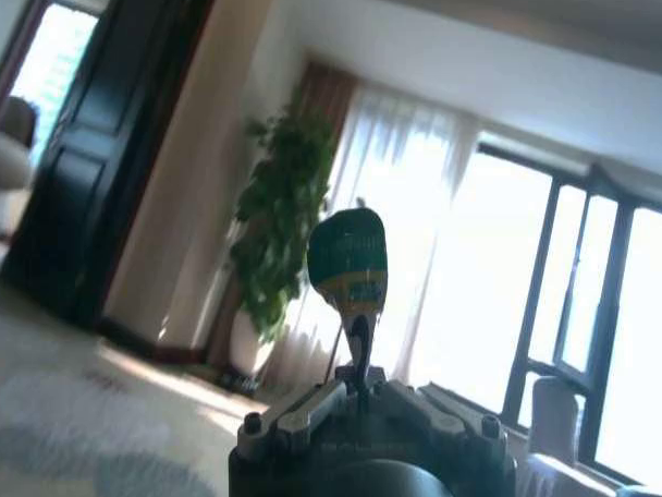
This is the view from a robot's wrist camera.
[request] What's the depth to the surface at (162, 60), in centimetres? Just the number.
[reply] 252.4
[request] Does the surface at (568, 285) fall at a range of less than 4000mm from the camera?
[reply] Yes
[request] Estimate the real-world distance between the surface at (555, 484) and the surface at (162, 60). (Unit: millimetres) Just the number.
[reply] 3452
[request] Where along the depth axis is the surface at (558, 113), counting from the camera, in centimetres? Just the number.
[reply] 274.0
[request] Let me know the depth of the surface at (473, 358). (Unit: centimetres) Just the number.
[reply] 301.9
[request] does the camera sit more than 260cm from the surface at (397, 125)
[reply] Yes
